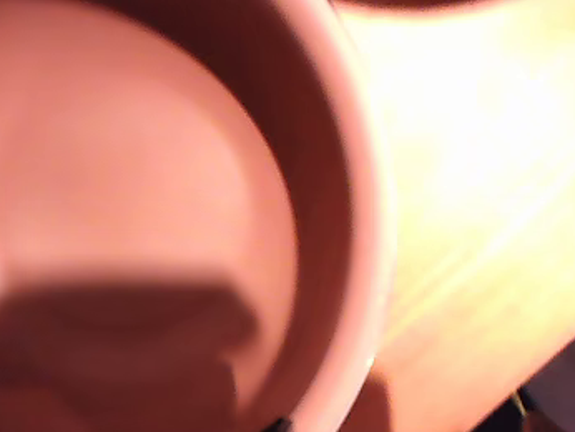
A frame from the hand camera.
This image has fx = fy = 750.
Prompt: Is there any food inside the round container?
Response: No, none is visible.

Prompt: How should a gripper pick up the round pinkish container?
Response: Pinch its raised rim with one finger inside and one outside, then lift it gently while keeping it level.

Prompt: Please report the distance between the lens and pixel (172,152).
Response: 10.1 inches

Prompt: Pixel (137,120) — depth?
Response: 10.1 inches

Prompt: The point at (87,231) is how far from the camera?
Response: 10.2 inches

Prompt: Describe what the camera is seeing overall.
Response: A blurry close-up looks down into a round, pinkish container with a raised rim, with a dark shadow falling across its inside. It rests on a wooden-looking surface that is brightly lit on the right. Part of another dark, curved object shows at the top edge, and some dark items are in the bottom right corner.

